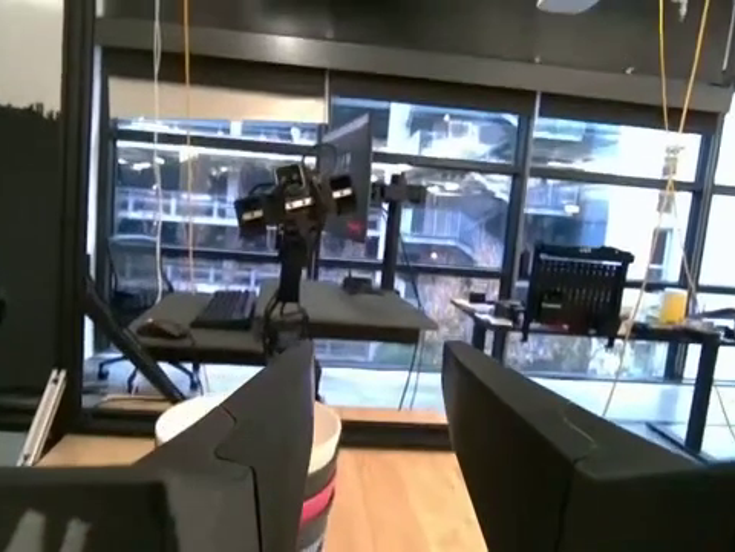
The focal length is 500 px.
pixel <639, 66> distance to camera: 4.092 metres.
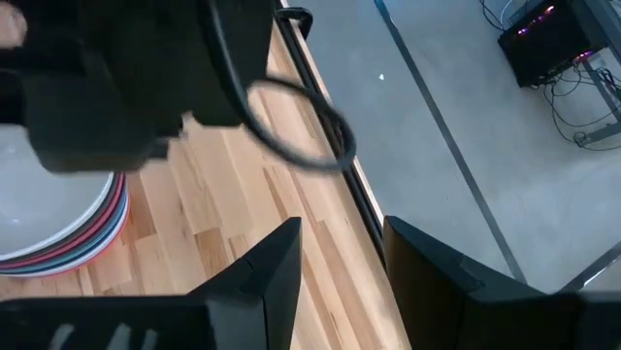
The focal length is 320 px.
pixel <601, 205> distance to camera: 2.243 metres.
